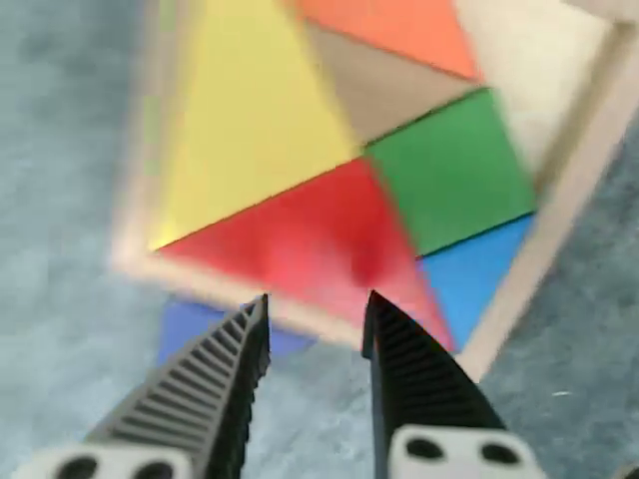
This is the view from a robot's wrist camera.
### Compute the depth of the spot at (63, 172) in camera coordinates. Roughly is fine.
Somewhere near 0.15 m.

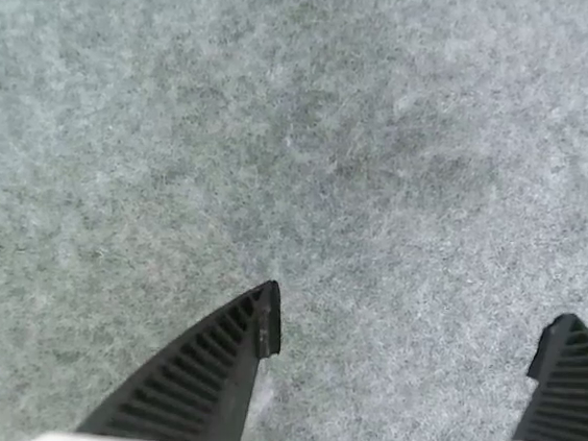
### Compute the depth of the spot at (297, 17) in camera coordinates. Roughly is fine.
Somewhere near 0.17 m.

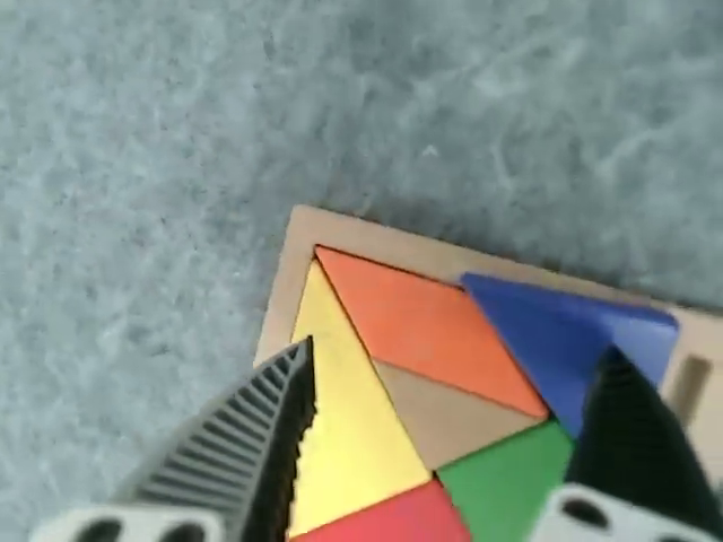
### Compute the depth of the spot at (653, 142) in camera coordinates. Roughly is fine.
Somewhere near 0.12 m.

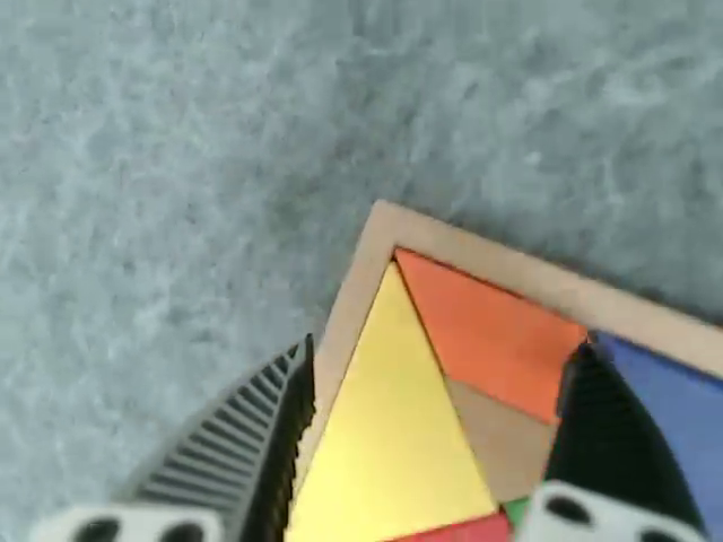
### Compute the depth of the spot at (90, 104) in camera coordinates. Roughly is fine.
Somewhere near 0.17 m.

